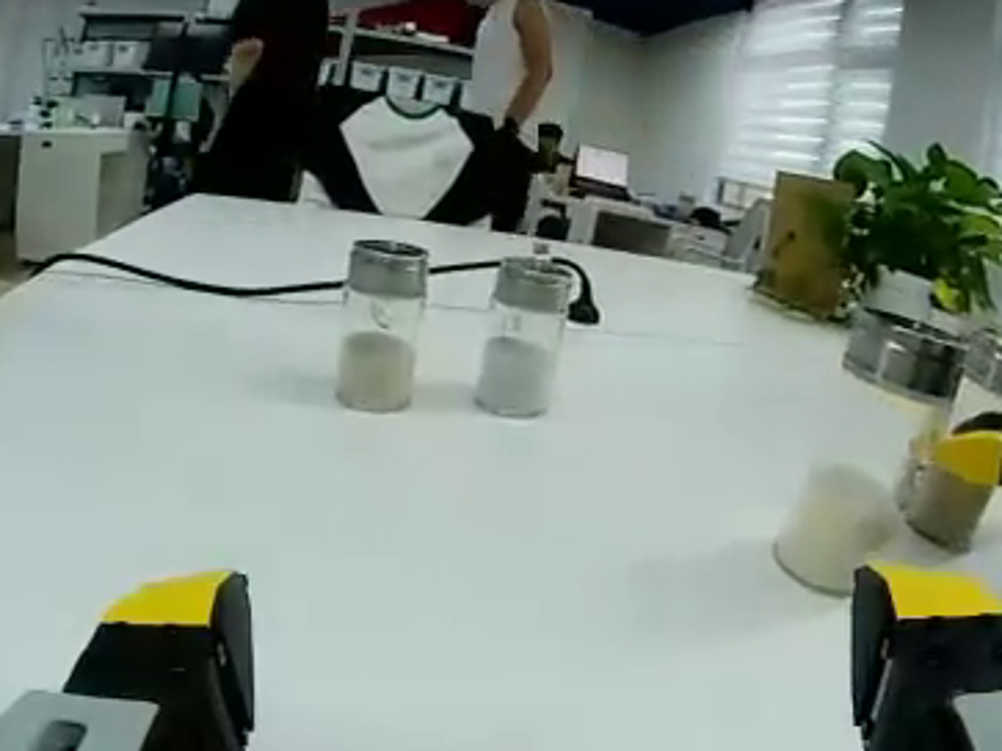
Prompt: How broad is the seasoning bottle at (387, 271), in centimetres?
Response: 4 cm

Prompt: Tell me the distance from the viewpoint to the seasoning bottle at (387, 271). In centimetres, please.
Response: 29 cm

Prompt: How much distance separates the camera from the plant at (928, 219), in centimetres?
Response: 79 cm

